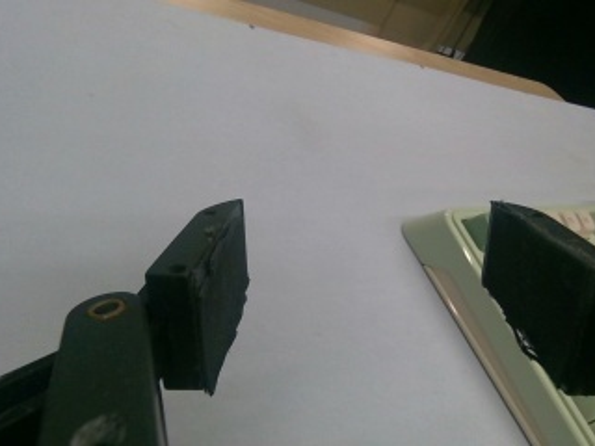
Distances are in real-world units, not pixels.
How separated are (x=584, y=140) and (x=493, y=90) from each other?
0.137 meters

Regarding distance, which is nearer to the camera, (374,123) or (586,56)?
(374,123)

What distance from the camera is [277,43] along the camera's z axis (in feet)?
1.106

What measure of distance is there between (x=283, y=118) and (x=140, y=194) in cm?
11.7

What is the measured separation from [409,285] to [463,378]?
50mm

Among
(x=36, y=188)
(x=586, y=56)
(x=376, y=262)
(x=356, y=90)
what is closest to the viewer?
(x=36, y=188)

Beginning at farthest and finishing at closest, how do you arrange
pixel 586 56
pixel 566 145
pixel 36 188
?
pixel 586 56
pixel 566 145
pixel 36 188

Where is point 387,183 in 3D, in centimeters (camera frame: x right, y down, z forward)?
(5.9, -2.6, 25.8)

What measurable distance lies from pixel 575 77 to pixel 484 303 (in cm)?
129.1

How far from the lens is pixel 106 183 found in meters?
0.177

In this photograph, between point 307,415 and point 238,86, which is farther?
point 238,86

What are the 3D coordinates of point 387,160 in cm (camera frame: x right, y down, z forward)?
(6.3, -4.3, 27.6)

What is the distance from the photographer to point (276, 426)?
135 millimetres

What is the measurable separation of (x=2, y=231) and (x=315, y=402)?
12.5 centimetres

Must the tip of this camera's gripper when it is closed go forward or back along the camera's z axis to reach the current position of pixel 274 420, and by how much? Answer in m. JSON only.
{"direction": "forward", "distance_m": 0.025}

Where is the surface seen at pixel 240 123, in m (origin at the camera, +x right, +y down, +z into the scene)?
(-0.033, -0.059, 0.242)

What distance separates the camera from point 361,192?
24.2 centimetres

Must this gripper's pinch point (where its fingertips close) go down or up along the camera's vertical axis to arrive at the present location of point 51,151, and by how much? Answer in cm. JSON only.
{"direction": "up", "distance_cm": 3.2}

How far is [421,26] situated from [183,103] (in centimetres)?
191.1

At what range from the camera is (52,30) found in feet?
0.769

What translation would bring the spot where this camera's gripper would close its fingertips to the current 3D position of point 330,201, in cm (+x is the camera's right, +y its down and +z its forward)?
(0.1, -1.4, 11.4)

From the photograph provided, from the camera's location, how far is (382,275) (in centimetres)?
20.0

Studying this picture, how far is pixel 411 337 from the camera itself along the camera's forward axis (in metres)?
0.181

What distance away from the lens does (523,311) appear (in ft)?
0.286

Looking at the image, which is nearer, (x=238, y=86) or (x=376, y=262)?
(x=376, y=262)

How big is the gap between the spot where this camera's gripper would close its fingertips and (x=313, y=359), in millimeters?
69

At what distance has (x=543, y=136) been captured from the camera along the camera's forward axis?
43.5 centimetres
